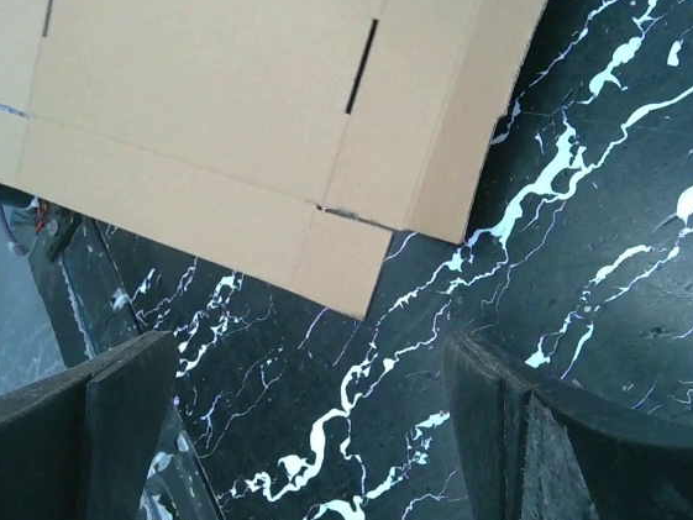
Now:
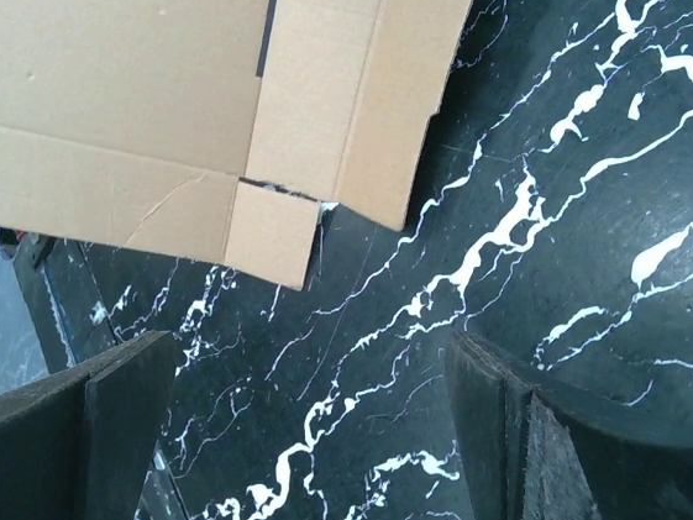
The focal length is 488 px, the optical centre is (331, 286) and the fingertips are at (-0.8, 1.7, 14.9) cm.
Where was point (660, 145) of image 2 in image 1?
out of view
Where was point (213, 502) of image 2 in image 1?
[241, 478]
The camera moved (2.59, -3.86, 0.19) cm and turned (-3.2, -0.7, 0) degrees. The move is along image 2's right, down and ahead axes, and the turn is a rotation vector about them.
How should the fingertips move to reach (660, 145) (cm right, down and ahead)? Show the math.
In image 1: out of view, so can't triangulate
Depth ≈ 19.6 cm
Right of the camera ≈ 13.4 cm
Down from the camera ≈ -5.8 cm
From the fingertips = (right, down, depth) - fingertips = (13.4, -5.8, 19.6) - (-0.8, 1.7, 14.9) = (14.2, -7.5, 4.7) cm
Between the fingers? no
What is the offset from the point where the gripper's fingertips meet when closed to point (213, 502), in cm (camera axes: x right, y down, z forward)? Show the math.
In image 1: (241, 478)
Lens distortion: small
With the camera's turn undone = (241, 478) rotated by (3.2, 0.7, 0) degrees = (249, 447)
Shift in y = 447 - 502 = -55 px
Pixels from centre = 447 - 286 = 161 px
Depth = (focal length · move down - pixels from centre · move ahead) / shift = (488 · (-3.86) - 161 · 0.19) / (-55) = (-1883.68 - 30.59) / (-55) = -1914.27 / (-55) = 34.8 cm
Right of the camera ≈ -8.5 cm
Down from the camera ≈ 15.5 cm
From the fingertips = (right, down, depth) - fingertips = (-8.5, 15.5, 34.8) - (-0.8, 1.7, 14.9) = (-7.7, 13.8, 19.9) cm
Between the fingers? no
